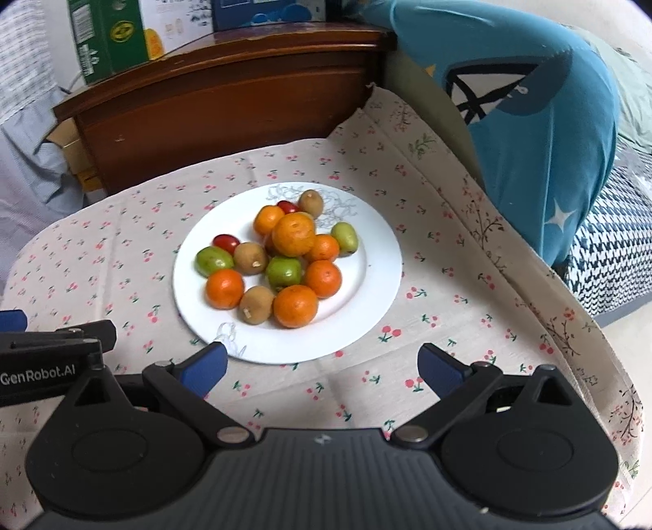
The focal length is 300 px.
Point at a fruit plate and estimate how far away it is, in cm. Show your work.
Location: (367, 291)
Opposite edges: (174, 299), (399, 247)
Size in the image = √((399 - 174)² + (299 - 247)²) = 231 px
Real size ≈ 20.2 cm
Depth = focal length · real size / size in the image = 300 · 20.2 / 231 = 26.2 cm
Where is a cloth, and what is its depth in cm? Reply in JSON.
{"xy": [476, 293], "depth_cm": 24.3}
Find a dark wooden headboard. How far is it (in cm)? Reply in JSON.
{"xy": [234, 91], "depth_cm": 33.7}
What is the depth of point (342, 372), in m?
0.21
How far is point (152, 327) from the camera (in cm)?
23.5
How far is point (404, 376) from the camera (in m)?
0.20
